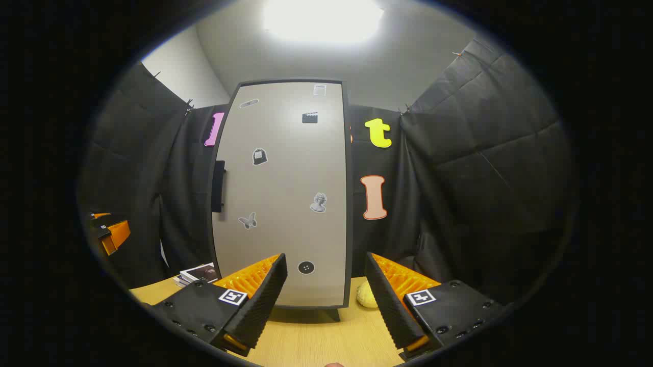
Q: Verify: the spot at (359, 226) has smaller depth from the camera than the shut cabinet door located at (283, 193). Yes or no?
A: No
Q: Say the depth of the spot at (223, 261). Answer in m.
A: 0.330
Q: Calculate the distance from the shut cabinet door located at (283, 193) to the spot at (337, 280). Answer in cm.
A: 29.2
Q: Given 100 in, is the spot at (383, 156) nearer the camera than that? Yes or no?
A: Yes
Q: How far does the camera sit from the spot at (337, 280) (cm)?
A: 36.0
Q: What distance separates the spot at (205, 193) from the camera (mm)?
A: 819
